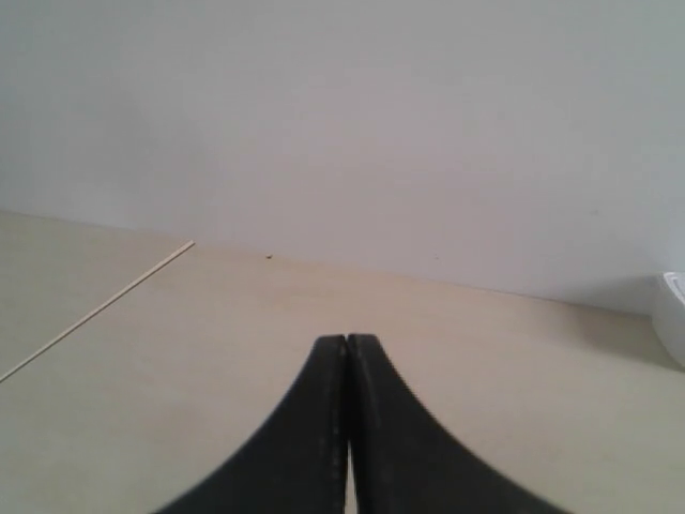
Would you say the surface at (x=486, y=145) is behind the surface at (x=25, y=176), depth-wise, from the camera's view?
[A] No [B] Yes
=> [A] No
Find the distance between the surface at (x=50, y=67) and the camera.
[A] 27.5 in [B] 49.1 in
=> [A] 27.5 in
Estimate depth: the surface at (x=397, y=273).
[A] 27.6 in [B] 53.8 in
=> [A] 27.6 in
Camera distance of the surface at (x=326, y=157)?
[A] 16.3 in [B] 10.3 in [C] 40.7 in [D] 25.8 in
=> [D] 25.8 in
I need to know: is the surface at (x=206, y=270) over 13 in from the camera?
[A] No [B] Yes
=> [B] Yes
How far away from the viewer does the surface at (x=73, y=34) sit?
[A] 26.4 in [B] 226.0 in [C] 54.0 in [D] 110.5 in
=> [A] 26.4 in
